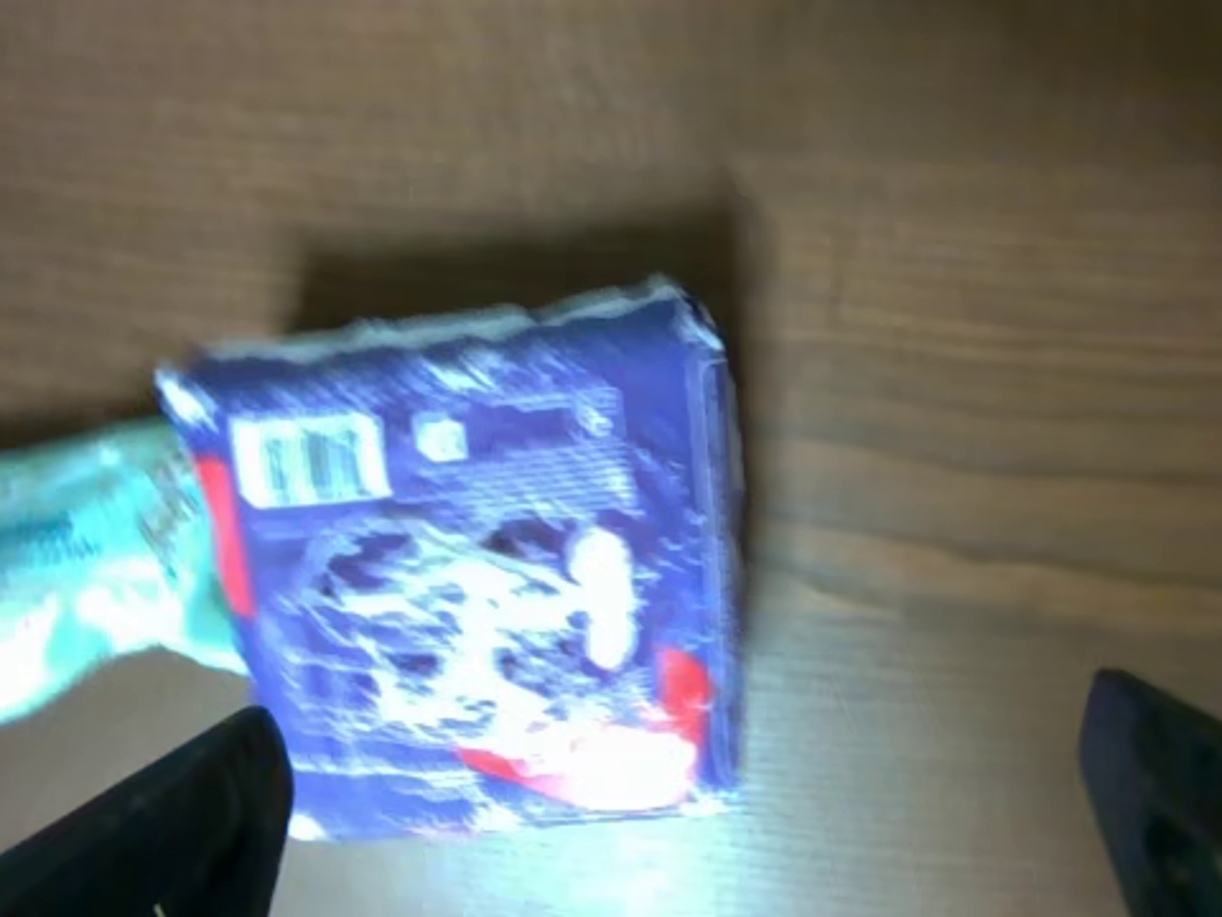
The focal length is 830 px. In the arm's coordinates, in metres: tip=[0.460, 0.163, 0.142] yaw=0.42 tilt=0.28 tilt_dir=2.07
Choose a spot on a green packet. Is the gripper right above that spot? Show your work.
Green packet: pixel (52, 536)
Spot straight below the gripper: (670, 555)
Gap right in the picture ≈ -0.164 m
Gap up in the picture ≈ -0.005 m, after correcting for the viewing angle (in raw pixels, the point is above the landing spot)
Picture right, in the arm's axes = (cos(yaw), sin(yaw)) = (cos(0.42), sin(0.42)) = (0.913, 0.408)
Picture up, in the arm's axes = (-sin(yaw), cos(yaw)) = (-0.408, 0.913)
Move = gap right × picture right + gap up × picture up = -0.164 × (0.913, 0.408) + (-0.005) × (-0.408, 0.913) = (-0.148, -0.071) m
Goal = tip + move = (0.460, 0.163) + (-0.148, -0.071) = (0.312, 0.092) m
Distance to move = √((-0.148)² + (-0.071)²) = 0.164 m
Lined up (within 0.02 m)? 0.164 ≥ 0.02, so no
